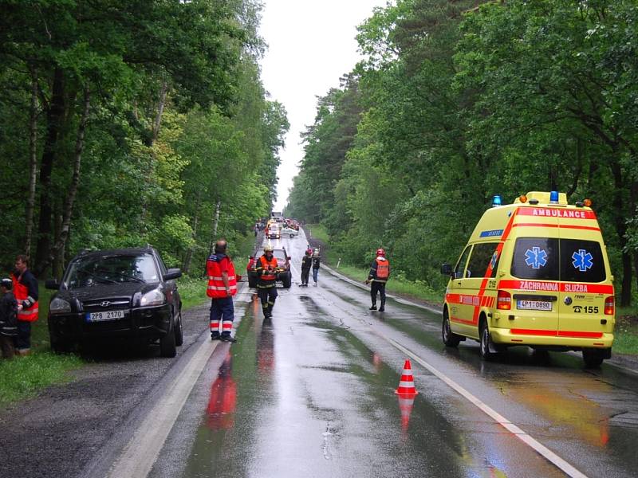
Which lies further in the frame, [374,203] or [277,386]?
[374,203]

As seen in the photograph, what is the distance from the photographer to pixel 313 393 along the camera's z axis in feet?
29.4

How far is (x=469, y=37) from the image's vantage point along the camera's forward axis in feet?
90.9

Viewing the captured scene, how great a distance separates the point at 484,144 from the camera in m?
25.1

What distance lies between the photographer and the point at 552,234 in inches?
484

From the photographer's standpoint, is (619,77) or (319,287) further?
(319,287)

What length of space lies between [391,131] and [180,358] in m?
23.0

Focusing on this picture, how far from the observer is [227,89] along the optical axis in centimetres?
1838

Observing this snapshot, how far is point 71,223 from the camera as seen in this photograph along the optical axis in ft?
75.5

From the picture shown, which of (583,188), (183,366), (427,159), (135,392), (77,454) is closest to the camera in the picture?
(77,454)

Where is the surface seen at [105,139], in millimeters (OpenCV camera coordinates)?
(-6215, -2916, 22531)

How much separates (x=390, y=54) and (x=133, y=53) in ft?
83.8

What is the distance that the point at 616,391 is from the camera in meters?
10.1

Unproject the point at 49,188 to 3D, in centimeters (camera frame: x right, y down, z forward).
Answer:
(-740, -139, 2120)

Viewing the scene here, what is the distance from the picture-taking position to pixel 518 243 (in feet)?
40.2

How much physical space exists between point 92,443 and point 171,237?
1255 inches

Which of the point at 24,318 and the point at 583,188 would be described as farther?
the point at 583,188

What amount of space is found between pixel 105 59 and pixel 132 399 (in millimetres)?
7373

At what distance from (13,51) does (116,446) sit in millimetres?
11344

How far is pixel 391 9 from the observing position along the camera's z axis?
1571 inches

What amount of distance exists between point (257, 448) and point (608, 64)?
1297 centimetres

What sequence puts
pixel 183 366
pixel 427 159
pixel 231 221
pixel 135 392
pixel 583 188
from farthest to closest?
pixel 231 221 → pixel 427 159 → pixel 583 188 → pixel 183 366 → pixel 135 392

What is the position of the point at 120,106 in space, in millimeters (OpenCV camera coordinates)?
(-5181, -3471, 20219)
